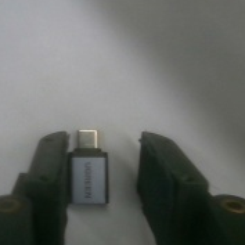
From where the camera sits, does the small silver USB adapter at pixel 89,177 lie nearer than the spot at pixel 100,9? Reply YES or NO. YES.
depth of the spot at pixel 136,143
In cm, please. Roughly 11.7 centimeters.
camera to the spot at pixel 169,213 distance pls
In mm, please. Roughly 73 millimeters.
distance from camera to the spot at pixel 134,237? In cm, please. Roughly 10.9 centimeters.
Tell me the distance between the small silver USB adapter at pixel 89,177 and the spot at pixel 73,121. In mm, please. Roughly 23 millimeters.
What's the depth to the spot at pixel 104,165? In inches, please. Roughly 4.3 inches.
